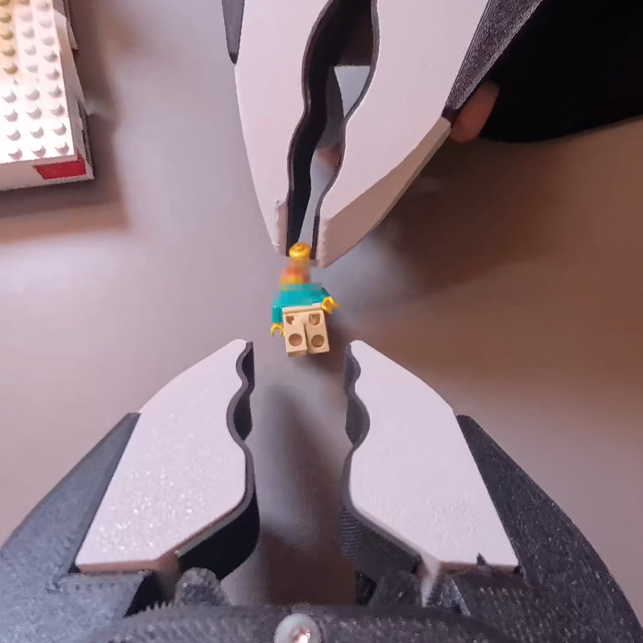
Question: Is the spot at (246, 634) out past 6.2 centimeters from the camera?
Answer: Nope

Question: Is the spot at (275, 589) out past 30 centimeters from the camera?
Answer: Nope

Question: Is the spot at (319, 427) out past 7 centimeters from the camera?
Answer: Yep

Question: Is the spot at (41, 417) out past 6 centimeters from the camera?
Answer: Yep

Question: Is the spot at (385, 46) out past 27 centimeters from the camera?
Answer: Nope

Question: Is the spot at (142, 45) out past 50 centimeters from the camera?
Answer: Nope

